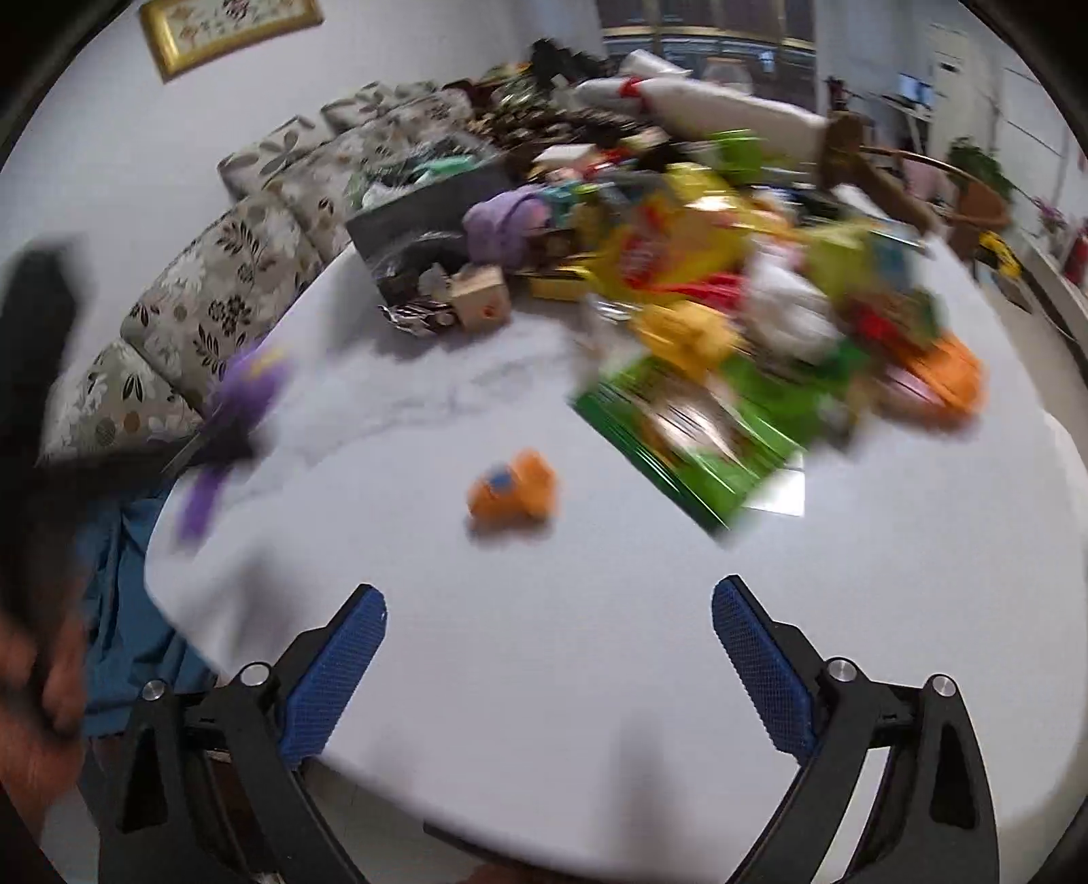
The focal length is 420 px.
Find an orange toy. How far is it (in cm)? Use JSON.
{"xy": [515, 492], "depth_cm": 18.9}
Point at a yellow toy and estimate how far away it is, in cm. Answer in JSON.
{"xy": [689, 336], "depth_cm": 19.7}
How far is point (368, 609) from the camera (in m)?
0.100
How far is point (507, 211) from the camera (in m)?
0.255
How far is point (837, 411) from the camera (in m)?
0.184
